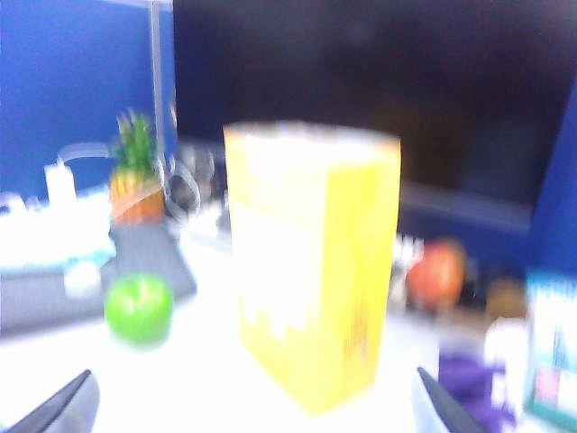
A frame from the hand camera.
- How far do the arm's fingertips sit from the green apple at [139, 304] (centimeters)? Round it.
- Approx. 43 centimeters
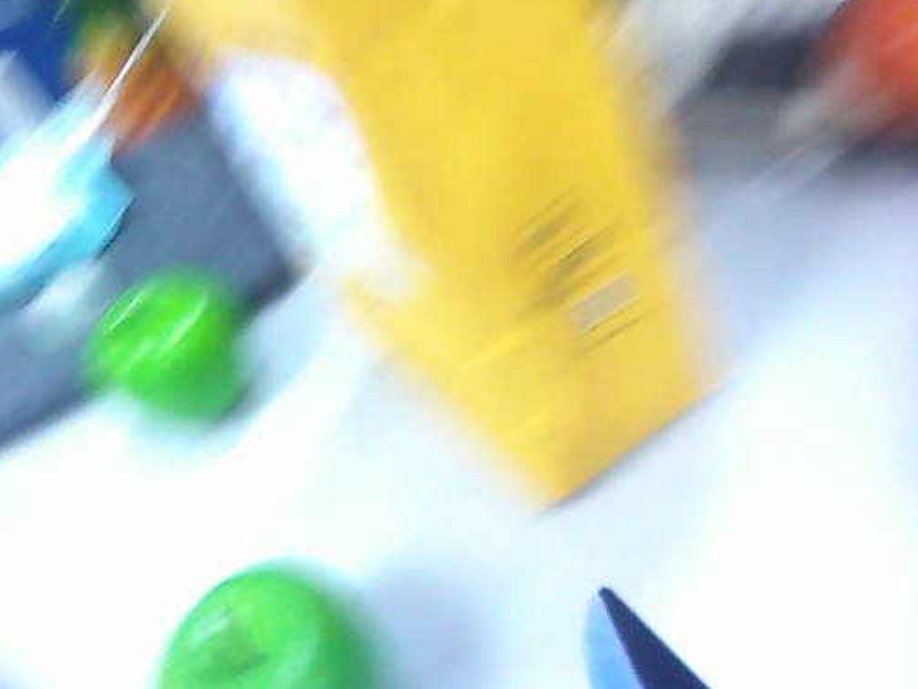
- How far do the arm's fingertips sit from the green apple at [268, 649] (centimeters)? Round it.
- Approx. 19 centimeters
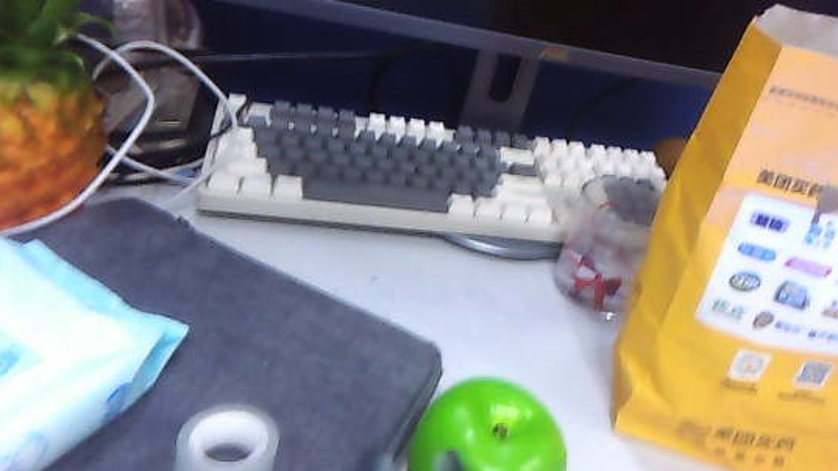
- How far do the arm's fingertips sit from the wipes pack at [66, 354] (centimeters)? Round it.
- Approx. 31 centimeters
